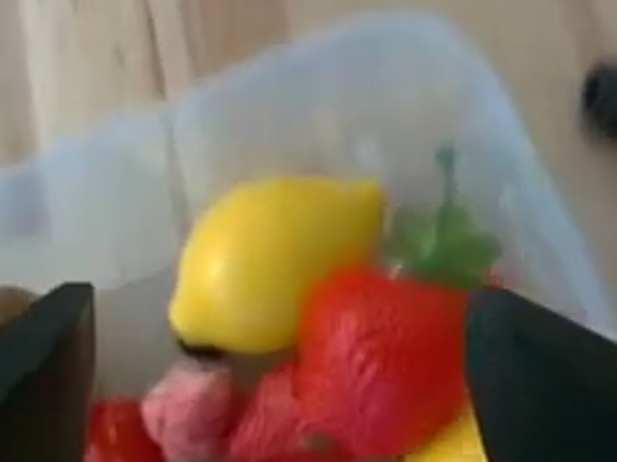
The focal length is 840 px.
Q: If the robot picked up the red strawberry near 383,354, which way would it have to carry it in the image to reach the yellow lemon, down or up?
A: up
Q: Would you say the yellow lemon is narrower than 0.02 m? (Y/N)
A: N
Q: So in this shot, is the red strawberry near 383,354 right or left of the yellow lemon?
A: right
